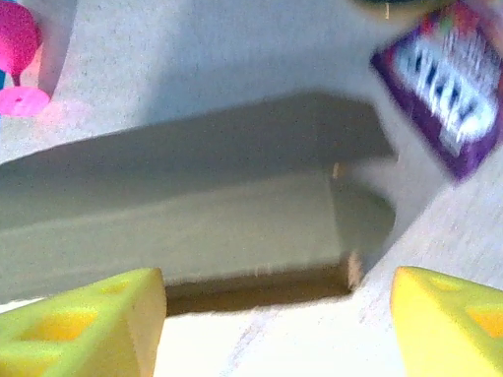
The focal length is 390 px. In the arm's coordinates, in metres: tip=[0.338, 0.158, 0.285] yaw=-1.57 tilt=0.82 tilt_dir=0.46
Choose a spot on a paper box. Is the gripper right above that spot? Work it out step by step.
Paper box: pixel (172, 199)
Spot straight below the gripper: (414, 255)
Gap right in the image ≈ -0.098 m
Gap up in the image ≈ 0.035 m
Image right, in the arm's axes = (cos(yaw), sin(yaw)) = (cos(-1.57), sin(-1.57)) = (0.001, -1.000)
Image up, in the arm's axes = (-sin(yaw), cos(yaw)) = (1.000, 0.001)
Move = gap right × image right + gap up × image up = -0.098 × (0.001, -1.000) + 0.035 × (1.000, 0.001) = (0.035, 0.098) m
New position = tip + move = (0.338, 0.158) + (0.035, 0.098) = (0.373, 0.256) m
Distance to move = √(0.035² + 0.098²) = 0.104 m
Lined up (within 0.02 m)? 0.104 ≥ 0.02, so no
